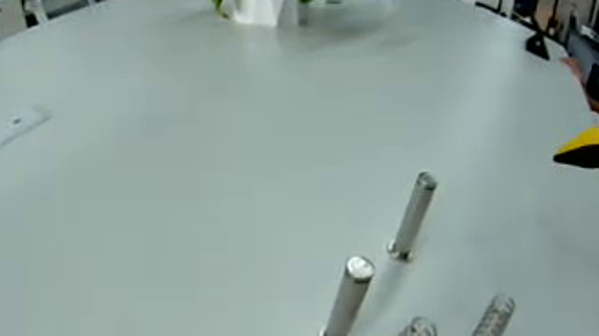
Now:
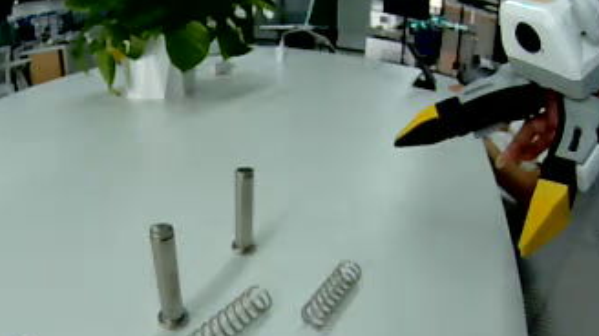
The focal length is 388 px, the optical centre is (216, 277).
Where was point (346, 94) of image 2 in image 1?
[466, 49]
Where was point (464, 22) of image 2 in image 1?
out of view
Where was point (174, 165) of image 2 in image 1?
[308, 119]
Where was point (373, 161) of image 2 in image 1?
[510, 149]
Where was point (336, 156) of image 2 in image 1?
[475, 135]
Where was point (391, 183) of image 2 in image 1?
[530, 184]
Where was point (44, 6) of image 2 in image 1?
out of view
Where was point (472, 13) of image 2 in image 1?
out of view
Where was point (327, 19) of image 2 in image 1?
out of view
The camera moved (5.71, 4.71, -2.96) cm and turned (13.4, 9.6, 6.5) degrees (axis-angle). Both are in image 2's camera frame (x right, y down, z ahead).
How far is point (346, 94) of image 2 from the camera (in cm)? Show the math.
Same point in image 1: (466, 49)
Lens distortion: too large to triangulate
Estimated depth ~ 70.5 cm
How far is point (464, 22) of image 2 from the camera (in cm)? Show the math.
Same point in image 1: out of view, so can't triangulate
Estimated depth ~ 357.0 cm
